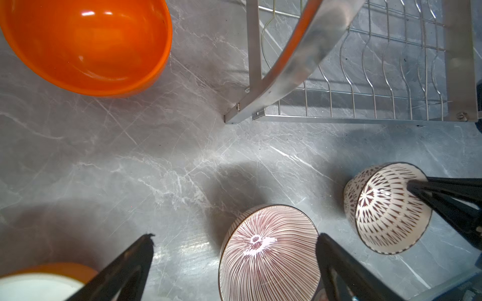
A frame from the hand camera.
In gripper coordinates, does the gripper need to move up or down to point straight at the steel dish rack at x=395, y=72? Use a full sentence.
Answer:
For pointing at the steel dish rack at x=395, y=72, the required vertical shift in the gripper's frame is up.
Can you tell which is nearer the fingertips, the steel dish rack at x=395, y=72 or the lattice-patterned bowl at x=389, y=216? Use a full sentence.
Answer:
Of the steel dish rack and the lattice-patterned bowl at x=389, y=216, the one with less distance to the fingertips is the lattice-patterned bowl.
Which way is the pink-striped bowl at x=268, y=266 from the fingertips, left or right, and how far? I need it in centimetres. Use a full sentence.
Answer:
The side-to-side move that centers the gripper on the pink-striped bowl at x=268, y=266 is 4.0 centimetres right.
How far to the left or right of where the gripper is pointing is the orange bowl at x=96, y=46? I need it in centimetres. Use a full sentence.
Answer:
Measured left/right from the fingertips, the orange bowl at x=96, y=46 sits 13.0 centimetres left.
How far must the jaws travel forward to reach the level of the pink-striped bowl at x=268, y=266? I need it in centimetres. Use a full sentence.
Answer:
Depth-wise, along the approach, the pink-striped bowl at x=268, y=266 lies in front of the fingers by 6.0 centimetres.
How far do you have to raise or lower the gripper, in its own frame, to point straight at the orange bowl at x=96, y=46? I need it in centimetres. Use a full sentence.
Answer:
Relative to where the jaws point in the wrist view, the orange bowl at x=96, y=46 is 9.6 centimetres up.
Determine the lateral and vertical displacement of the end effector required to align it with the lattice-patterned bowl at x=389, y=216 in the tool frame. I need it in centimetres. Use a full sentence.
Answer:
Aligning the claw with the lattice-patterned bowl at x=389, y=216 in the tool frame takes 22.4 centimetres right and 10.8 centimetres down.
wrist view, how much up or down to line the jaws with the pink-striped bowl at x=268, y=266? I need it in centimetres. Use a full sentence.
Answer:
In the end effector frame, the vertical misalignment between the approach axis and the pink-striped bowl at x=268, y=266 is 12.6 centimetres down.
